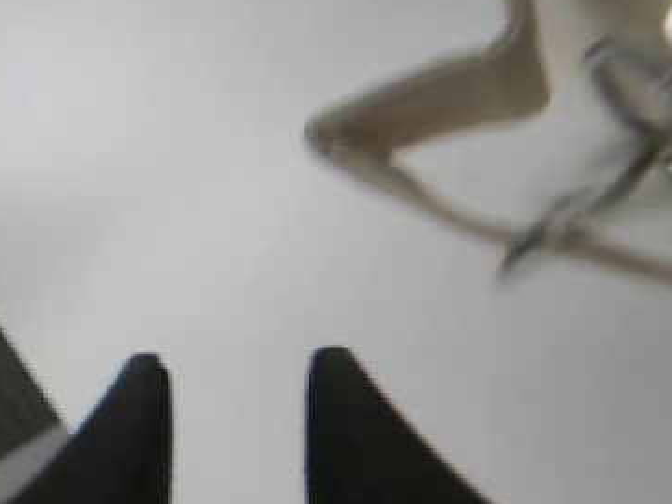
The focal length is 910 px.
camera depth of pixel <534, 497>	8.7 inches
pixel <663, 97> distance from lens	8.5 inches
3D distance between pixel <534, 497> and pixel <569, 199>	2.8 inches
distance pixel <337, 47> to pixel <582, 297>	3.5 inches
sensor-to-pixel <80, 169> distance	10.6 inches
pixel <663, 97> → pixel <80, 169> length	6.3 inches
